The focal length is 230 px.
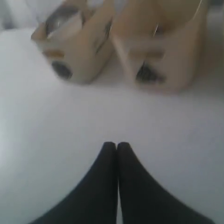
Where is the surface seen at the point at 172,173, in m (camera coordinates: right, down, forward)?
(0.116, 0.118, 0.449)

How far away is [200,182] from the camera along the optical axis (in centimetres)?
42.5

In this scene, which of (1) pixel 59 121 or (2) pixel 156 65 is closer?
(2) pixel 156 65

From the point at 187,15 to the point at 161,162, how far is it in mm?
387

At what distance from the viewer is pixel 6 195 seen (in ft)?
1.619

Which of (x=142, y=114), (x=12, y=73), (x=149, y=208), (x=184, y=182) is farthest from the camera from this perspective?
(x=12, y=73)

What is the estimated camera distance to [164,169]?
459 mm

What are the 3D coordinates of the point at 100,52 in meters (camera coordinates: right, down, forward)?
(-0.032, -0.171, 0.658)

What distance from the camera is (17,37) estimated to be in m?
1.101

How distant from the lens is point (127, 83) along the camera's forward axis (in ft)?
2.156

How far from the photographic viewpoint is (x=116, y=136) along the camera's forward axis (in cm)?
53.6

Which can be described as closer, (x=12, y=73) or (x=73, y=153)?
(x=73, y=153)

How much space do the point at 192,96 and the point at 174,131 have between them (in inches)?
4.48

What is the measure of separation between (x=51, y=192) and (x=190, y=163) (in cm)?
28.3

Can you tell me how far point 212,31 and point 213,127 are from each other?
1.127 feet

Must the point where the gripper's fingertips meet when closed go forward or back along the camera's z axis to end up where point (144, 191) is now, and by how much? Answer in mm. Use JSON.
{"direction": "back", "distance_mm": 43}

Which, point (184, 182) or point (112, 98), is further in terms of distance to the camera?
point (112, 98)

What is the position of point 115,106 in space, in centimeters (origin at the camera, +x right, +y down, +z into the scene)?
(0.8, -1.4, 60.4)

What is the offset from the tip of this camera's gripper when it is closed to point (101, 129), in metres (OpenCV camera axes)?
(-0.024, 0.016, 0.439)

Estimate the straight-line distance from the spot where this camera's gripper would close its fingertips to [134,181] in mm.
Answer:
38

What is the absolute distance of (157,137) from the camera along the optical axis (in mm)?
513

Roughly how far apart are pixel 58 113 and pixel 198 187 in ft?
1.289

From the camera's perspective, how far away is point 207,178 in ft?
1.406

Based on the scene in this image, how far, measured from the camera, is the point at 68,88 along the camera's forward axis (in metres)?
0.703

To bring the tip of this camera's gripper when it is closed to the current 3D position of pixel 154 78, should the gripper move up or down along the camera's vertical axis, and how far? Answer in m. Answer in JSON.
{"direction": "up", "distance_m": 0.101}

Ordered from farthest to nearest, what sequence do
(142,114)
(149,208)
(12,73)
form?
(12,73) → (142,114) → (149,208)

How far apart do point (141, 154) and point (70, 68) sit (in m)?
0.296
